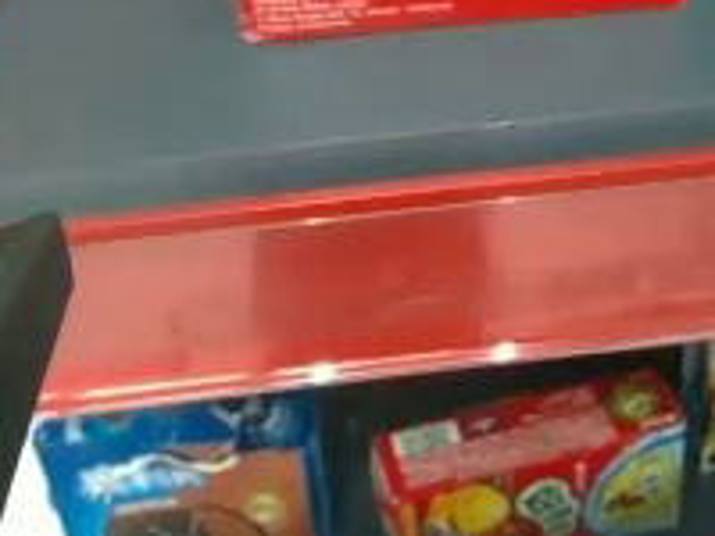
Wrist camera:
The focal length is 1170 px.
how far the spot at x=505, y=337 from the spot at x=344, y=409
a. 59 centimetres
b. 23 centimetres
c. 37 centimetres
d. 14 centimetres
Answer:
c.
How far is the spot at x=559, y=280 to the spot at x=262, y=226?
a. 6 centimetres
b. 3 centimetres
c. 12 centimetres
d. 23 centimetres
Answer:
a.
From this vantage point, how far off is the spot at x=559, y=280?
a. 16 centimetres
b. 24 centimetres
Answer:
b.
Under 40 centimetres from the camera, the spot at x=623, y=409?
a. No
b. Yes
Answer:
a.
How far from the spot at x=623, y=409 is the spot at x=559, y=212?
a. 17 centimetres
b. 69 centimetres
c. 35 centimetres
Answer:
c.
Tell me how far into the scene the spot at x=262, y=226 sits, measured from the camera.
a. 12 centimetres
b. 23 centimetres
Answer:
b.
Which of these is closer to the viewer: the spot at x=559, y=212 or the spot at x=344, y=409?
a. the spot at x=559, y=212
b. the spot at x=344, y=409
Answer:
a.
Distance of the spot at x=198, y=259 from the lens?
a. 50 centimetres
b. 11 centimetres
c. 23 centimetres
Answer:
c.
